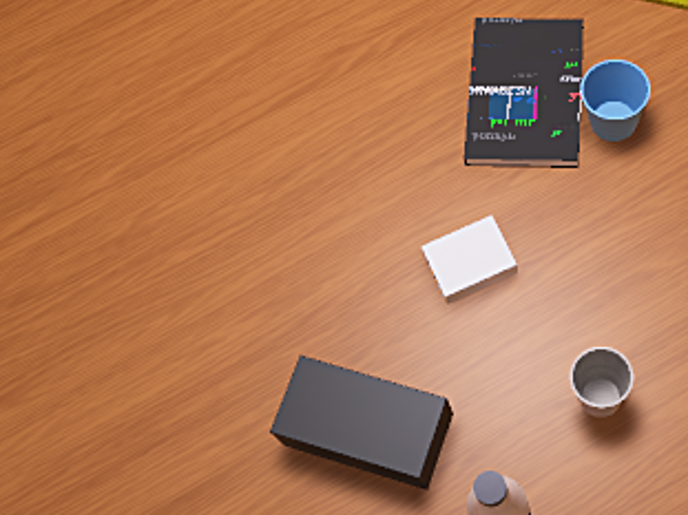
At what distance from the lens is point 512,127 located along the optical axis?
1368 millimetres

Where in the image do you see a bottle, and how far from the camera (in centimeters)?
(501, 513), 103.3 centimeters

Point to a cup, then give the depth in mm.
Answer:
(613, 98), 1366 mm

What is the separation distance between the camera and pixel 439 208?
1365mm

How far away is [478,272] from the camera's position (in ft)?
4.240

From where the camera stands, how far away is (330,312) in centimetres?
134.0

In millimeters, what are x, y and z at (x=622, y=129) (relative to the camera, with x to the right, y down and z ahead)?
(338, -156, 1314)

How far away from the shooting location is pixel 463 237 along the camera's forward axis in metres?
1.314

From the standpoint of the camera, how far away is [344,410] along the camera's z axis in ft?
3.999

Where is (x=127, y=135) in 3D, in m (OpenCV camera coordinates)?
(-0.279, -0.159, 1.495)

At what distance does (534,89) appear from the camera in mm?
1382

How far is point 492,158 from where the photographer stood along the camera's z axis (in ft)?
4.450
